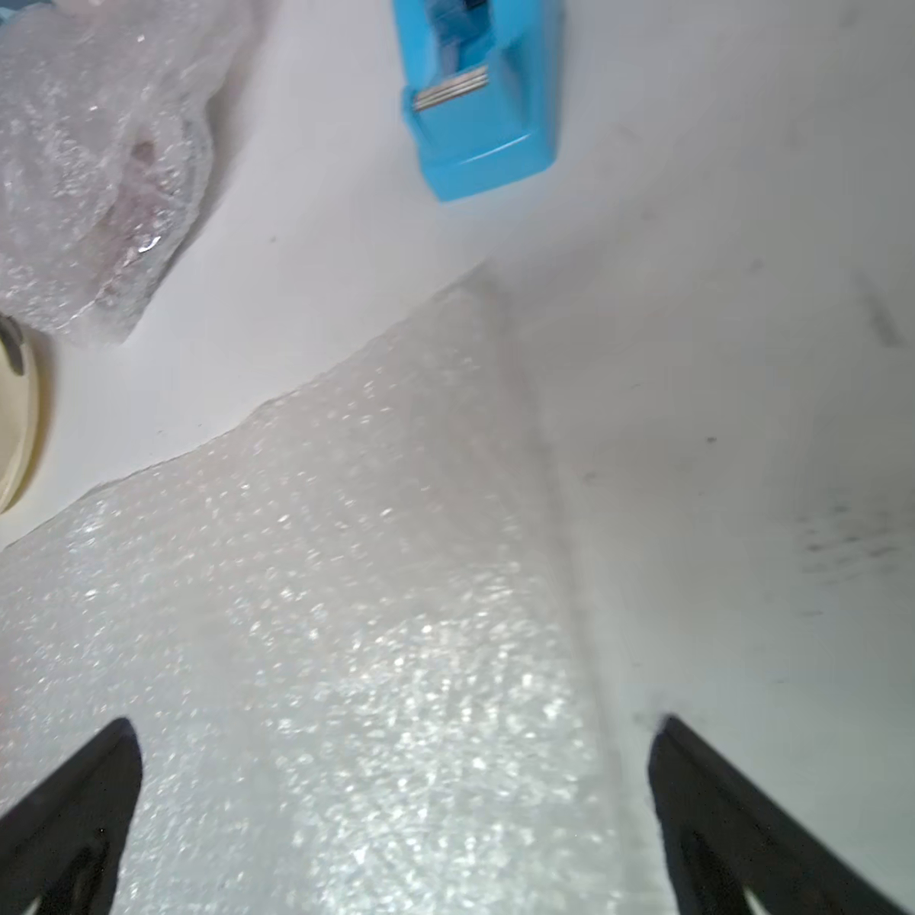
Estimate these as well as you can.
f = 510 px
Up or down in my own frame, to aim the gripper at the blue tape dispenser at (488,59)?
Up.
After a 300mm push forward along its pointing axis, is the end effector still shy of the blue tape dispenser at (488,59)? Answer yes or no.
No.
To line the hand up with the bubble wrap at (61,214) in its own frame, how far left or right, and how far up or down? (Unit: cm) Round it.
Left: 17cm and up: 7cm.
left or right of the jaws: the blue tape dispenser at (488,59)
Right.
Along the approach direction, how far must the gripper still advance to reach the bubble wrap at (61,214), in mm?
About 222mm.
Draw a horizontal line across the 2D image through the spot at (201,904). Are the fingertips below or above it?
Above.
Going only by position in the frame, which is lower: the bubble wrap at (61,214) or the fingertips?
The fingertips.
